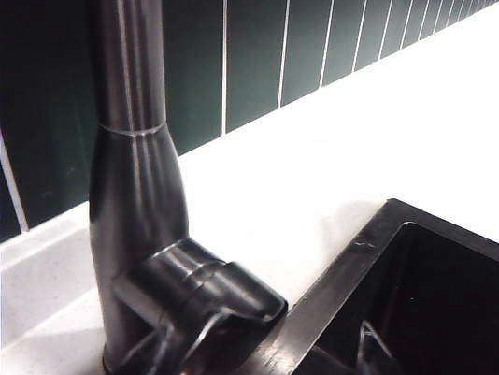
In the left-right direction, the faucet at (x=136, y=132) is displaced from the claw by 5.5 centimetres to the left.
The faucet at (x=136, y=132) sits 16.0 centimetres from the camera.
To line the gripper up with the faucet at (x=136, y=132) in its own frame, it must move 1.5 centimetres up.
